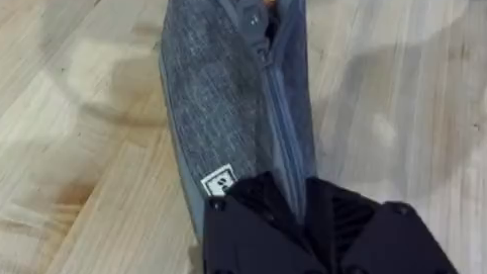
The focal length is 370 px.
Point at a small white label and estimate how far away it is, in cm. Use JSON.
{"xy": [220, 180], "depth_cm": 21.8}
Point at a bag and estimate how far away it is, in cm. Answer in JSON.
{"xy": [233, 39], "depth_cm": 22.2}
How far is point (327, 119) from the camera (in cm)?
29.7
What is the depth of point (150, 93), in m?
0.297
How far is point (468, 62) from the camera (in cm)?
34.2
